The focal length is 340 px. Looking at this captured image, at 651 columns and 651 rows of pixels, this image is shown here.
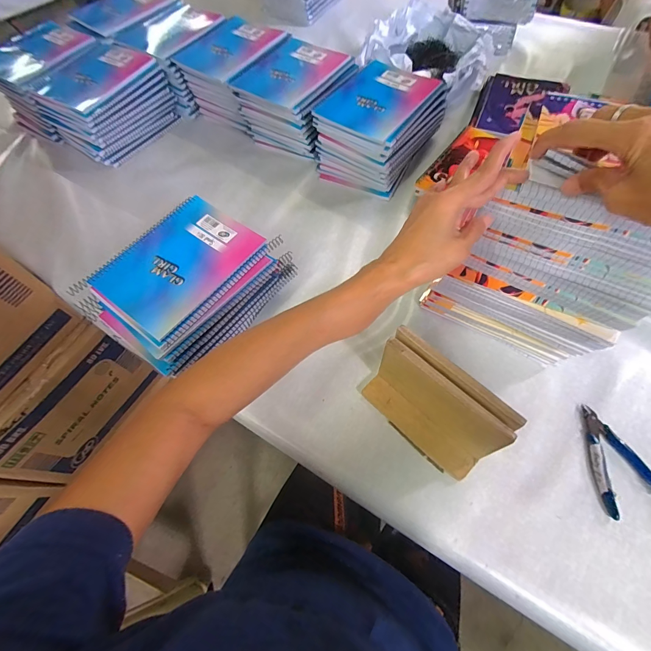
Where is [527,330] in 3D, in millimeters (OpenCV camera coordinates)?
(262, 6, 444)

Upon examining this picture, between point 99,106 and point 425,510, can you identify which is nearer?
point 425,510

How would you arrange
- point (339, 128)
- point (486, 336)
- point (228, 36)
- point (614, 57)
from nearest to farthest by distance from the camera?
point (486, 336), point (339, 128), point (228, 36), point (614, 57)

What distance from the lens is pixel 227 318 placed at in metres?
0.465

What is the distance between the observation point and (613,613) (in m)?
0.350

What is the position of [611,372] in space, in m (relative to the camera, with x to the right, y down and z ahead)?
(0.390, 0.064, 0.468)

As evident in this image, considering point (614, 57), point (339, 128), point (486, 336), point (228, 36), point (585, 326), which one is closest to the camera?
point (585, 326)

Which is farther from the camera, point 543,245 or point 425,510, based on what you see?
point 425,510

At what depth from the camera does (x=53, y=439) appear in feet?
2.279

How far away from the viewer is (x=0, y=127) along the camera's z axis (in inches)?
33.10

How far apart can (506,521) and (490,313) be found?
0.816 feet

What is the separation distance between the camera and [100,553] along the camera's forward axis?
0.681 feet

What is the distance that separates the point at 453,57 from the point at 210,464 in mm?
1386

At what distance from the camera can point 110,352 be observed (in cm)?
72.7

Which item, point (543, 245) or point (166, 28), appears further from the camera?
point (166, 28)

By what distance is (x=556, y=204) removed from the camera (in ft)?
1.005

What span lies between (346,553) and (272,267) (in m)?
0.434

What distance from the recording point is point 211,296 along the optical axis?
44.8 centimetres

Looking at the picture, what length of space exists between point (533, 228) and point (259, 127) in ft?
1.981

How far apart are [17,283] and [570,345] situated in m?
0.789

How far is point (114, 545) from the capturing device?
214 millimetres

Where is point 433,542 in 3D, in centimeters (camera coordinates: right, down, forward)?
(12.3, 24.8, 39.0)

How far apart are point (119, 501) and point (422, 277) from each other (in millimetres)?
279
